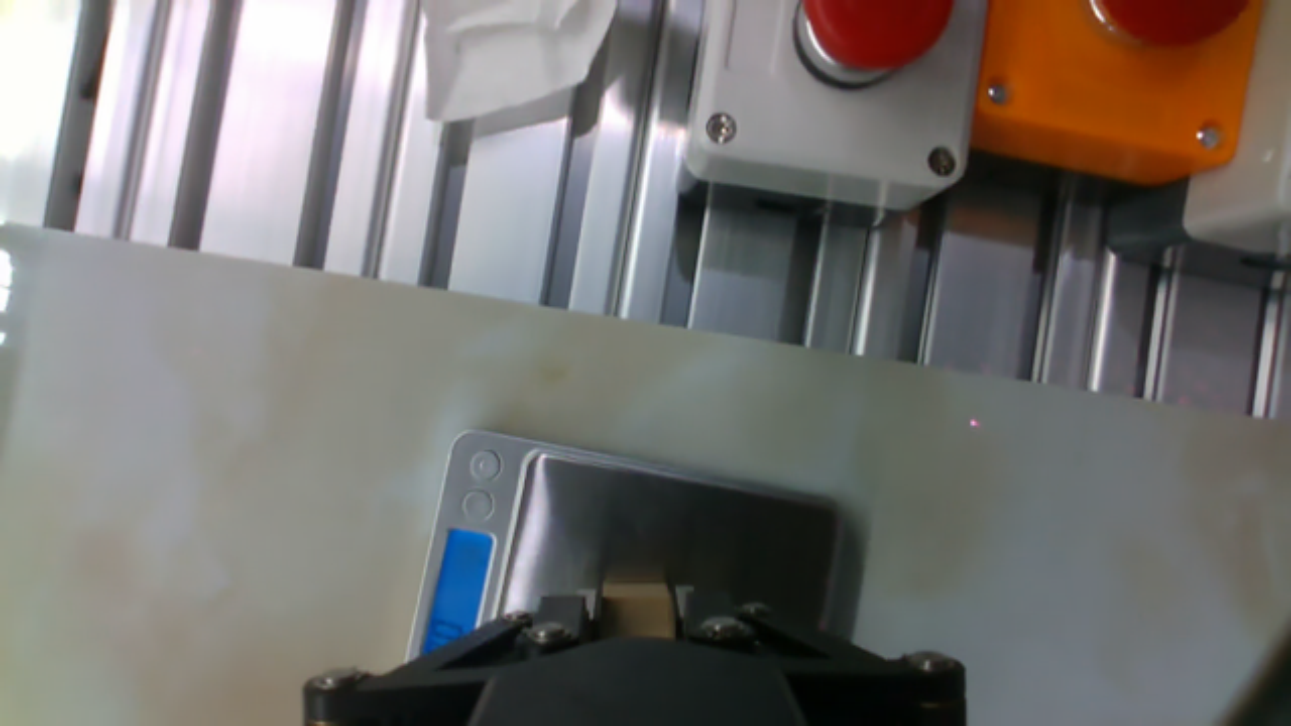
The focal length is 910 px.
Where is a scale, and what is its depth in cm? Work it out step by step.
Pixel: (561, 517)
Endpoints: (430, 546), (841, 523)
Apparent size = √((841 - 430)² + (546 - 523)²) = 412 px
True size ≈ 12.7 cm
Depth = focal length · true size / apparent size = 910 · 12.7 / 412 = 28.1 cm
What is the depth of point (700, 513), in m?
0.279
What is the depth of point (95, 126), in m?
0.290
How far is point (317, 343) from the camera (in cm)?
28.9
